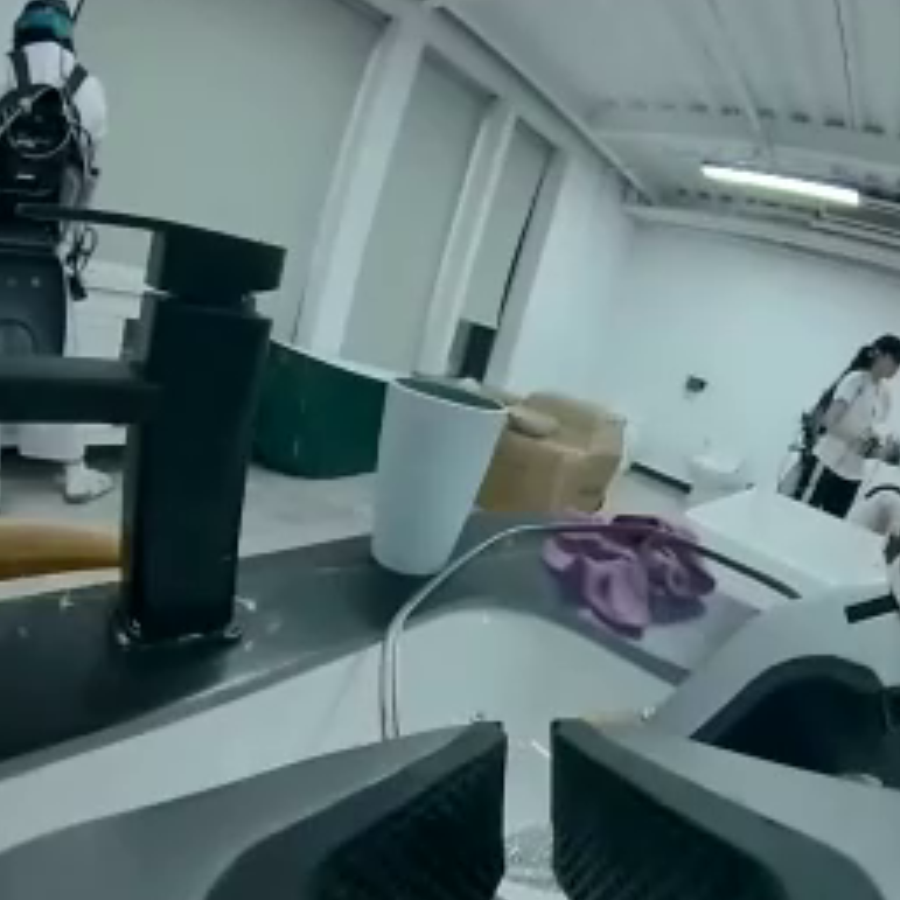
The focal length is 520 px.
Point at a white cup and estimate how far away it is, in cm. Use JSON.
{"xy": [435, 474], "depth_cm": 31.6}
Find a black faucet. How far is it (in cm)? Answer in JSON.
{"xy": [190, 450], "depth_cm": 18.6}
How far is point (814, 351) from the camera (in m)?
4.318
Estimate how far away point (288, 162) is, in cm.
256.7
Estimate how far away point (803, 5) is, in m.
1.923
